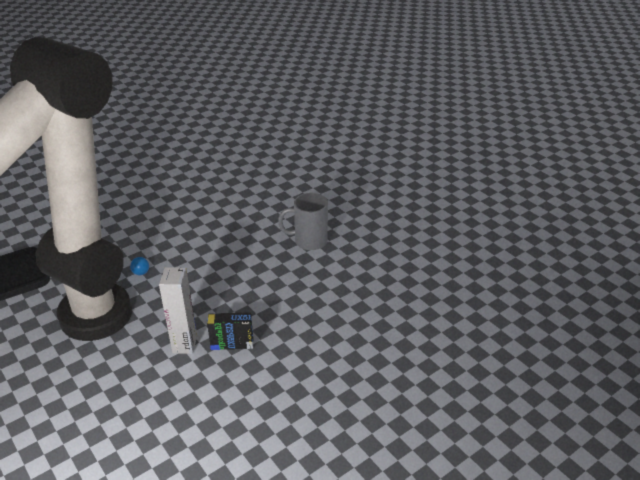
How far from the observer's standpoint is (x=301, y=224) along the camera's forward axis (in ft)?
4.987

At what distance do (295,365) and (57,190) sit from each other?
0.527 m

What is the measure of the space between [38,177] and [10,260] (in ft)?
1.123

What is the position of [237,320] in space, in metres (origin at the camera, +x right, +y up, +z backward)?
(-0.154, -0.150, -1.283)

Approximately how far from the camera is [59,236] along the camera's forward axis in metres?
1.234

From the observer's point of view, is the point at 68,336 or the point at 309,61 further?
the point at 309,61

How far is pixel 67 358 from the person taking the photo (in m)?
1.306

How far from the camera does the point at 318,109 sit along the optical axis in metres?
2.084

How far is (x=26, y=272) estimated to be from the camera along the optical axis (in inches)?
58.88

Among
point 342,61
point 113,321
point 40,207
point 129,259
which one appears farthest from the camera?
point 342,61

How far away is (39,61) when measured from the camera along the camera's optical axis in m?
1.075

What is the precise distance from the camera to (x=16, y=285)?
4.799 feet

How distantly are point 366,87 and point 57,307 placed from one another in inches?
48.59

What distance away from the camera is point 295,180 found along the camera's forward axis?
1.781m

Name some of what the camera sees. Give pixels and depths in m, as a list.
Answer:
- box (230, 331): 1.291 m
- mug (308, 222): 1.509 m

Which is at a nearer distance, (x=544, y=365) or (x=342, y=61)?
(x=544, y=365)

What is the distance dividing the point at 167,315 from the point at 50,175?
12.47 inches

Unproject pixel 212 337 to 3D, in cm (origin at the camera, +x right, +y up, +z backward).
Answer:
(-20.3, -18.4, -129.9)
